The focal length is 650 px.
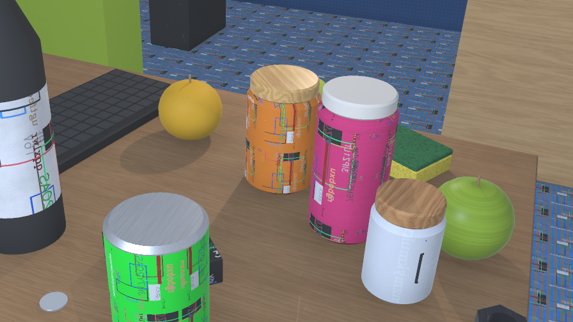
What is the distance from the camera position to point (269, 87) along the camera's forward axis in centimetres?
63.6

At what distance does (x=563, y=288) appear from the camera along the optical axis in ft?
6.295

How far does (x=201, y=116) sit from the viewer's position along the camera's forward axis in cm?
74.9

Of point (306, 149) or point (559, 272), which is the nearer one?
point (306, 149)

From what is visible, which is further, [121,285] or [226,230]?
[226,230]

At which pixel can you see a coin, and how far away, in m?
(53, 301), 0.531 m

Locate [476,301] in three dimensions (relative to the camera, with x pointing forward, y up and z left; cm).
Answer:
(56.4, -12.3, -16.6)

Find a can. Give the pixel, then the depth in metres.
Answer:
[158, 259], 0.430 metres

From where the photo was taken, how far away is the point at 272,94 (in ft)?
2.081

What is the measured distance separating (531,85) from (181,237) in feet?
6.932

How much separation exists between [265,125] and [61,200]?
0.681 ft

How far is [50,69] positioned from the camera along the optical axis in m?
0.952

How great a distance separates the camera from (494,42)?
89.73 inches

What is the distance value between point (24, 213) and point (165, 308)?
0.193 m

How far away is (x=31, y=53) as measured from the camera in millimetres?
516

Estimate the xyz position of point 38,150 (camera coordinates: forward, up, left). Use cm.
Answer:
(55.0, 0.9, 21.2)

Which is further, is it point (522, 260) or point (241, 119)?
point (241, 119)

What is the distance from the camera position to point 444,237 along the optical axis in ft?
1.926

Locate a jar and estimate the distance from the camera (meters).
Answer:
(403, 241), 0.515 meters

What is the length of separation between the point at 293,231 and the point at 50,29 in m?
1.261
